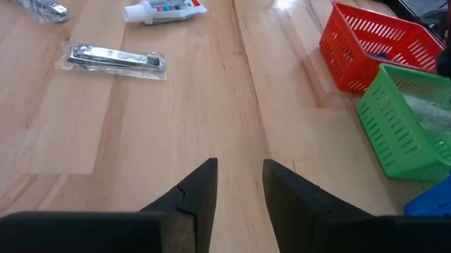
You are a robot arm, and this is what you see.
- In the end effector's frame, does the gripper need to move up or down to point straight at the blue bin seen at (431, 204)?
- Down.
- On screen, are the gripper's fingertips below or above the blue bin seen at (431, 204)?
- Above.
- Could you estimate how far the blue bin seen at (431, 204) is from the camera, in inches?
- About 7.0 inches.
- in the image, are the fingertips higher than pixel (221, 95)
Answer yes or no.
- No.
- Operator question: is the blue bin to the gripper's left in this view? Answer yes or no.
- No.
